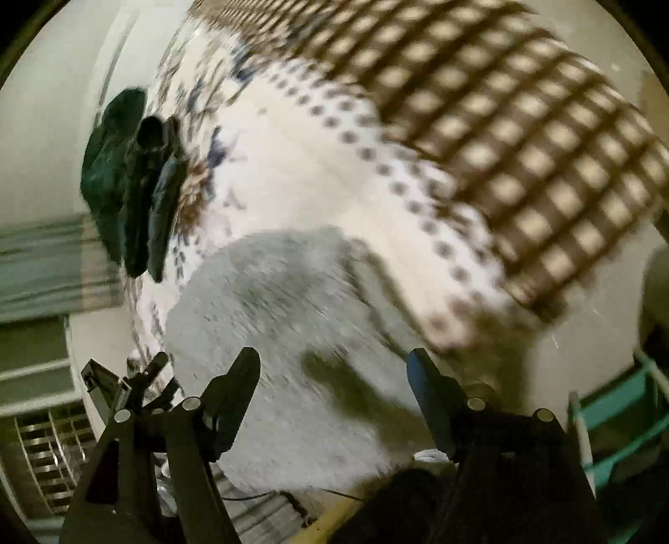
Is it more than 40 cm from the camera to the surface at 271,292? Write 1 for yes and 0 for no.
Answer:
0
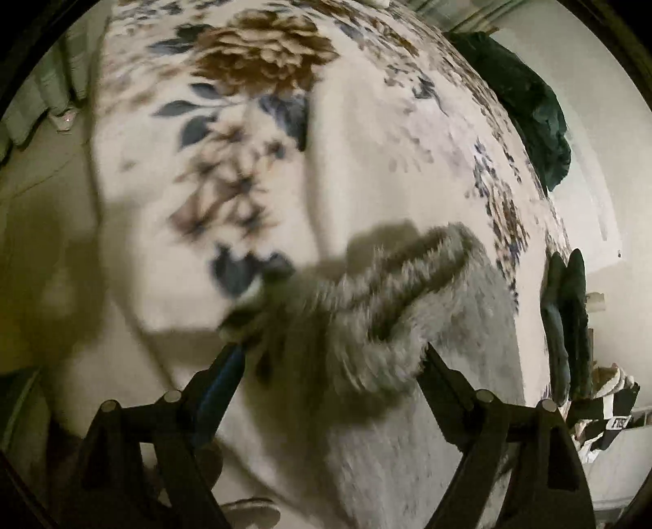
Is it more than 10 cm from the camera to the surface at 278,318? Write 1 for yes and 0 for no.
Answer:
1
